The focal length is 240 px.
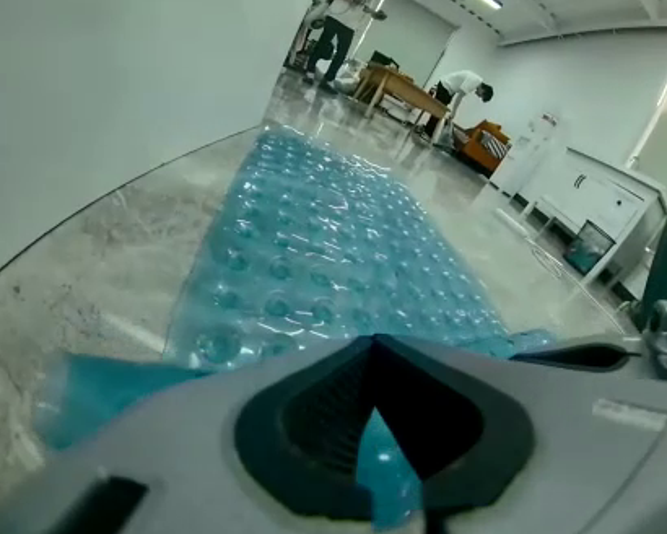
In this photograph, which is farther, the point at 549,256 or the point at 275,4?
the point at 549,256

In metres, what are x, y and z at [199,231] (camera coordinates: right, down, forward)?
(-0.131, -0.030, 0.227)

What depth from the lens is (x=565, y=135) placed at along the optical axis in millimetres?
1900

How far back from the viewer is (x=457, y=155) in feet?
9.584

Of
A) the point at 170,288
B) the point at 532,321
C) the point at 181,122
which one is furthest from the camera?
the point at 532,321

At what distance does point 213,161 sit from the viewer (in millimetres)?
326

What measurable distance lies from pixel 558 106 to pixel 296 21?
371.4 centimetres

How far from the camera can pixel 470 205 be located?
86.4 centimetres

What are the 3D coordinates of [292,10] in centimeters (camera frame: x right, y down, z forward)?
(-9.9, -48.4, 32.2)

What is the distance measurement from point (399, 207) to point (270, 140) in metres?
0.311

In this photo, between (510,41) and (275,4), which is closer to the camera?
(275,4)

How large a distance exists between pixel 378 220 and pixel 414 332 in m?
0.216

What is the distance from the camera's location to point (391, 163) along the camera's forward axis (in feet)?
2.573

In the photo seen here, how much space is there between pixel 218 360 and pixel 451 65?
5.837 metres

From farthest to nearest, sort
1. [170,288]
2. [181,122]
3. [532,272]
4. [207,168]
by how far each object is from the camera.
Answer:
[532,272], [207,168], [181,122], [170,288]

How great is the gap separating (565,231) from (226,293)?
2.854 metres

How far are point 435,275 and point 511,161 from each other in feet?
10.208

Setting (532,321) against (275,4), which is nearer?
(275,4)

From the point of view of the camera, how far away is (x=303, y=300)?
0.223 m

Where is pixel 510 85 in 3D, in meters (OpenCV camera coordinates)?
(3.033, -3.065, 2.871)

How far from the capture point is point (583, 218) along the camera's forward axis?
1.327 metres

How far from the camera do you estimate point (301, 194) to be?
359 mm

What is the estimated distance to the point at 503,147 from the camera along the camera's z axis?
266.7 centimetres
